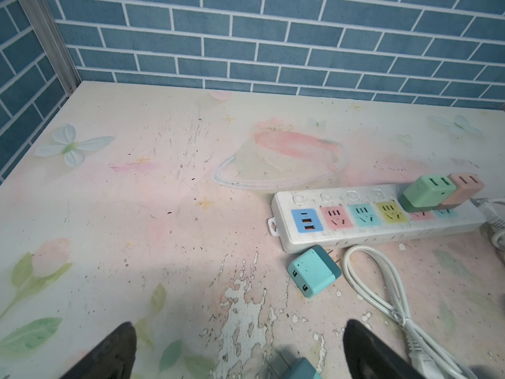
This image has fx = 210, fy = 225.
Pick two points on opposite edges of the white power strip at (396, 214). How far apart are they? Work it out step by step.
Physical size ~ 31.3 cm
Edges: (267, 223), (477, 209)
Size in pixels = sqrt((477 - 267)**2 + (223 - 209)**2) = 210 px
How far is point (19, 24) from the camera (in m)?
0.403
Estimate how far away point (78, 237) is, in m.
0.268
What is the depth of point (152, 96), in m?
0.480
